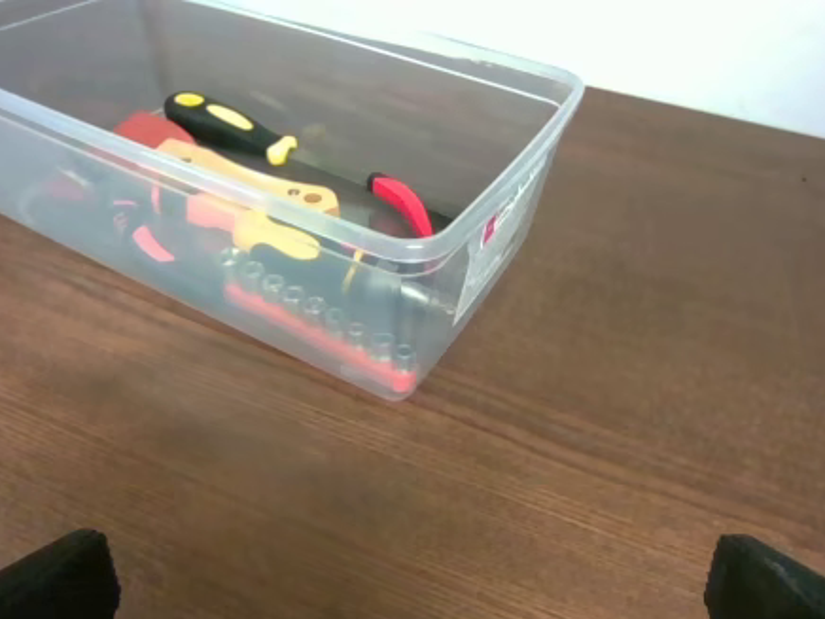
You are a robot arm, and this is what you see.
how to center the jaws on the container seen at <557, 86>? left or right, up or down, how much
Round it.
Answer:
Move 0.07 metres to the right and 0.06 metres up to align with the container seen at <557, 86>.
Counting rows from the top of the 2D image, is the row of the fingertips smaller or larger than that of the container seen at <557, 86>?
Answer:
The row number is larger for the fingertips.
